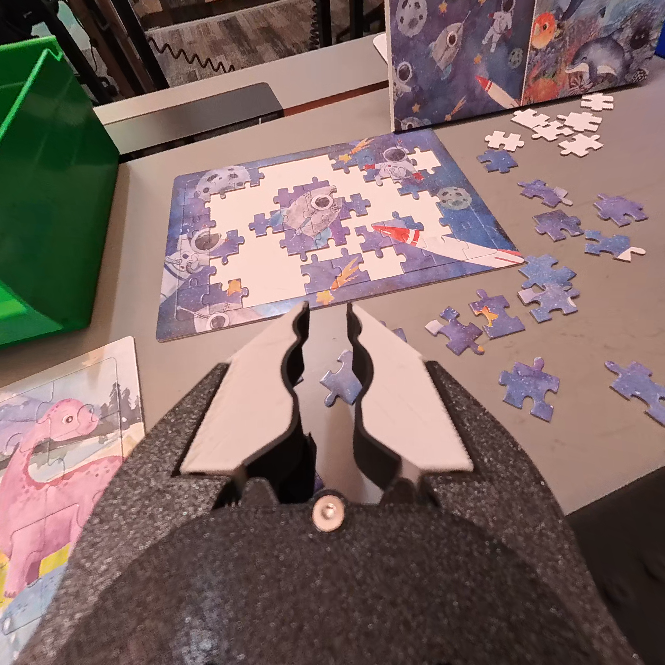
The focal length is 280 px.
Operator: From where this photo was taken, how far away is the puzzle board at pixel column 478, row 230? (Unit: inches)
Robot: ~9.6 in.
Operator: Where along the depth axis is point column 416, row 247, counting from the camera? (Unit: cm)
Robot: ~24.1 cm.
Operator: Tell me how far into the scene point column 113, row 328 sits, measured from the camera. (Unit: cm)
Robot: ~22.8 cm.
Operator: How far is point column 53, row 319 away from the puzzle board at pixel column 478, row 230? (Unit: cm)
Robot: ~33.4 cm.
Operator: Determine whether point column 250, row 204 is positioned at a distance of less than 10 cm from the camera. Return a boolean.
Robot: False
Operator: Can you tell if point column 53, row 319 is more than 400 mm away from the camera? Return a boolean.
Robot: False
